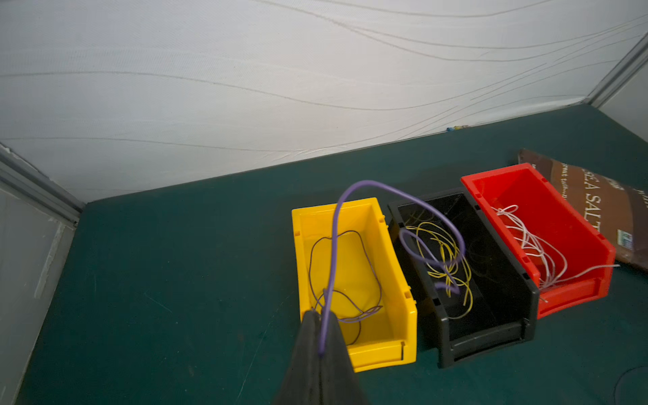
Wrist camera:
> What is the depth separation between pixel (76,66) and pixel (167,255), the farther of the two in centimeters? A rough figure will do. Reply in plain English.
The gap is 8 centimeters.
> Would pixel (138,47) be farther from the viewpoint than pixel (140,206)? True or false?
false
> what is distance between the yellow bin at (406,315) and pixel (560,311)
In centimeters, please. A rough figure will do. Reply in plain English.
I'd say 24 centimeters.
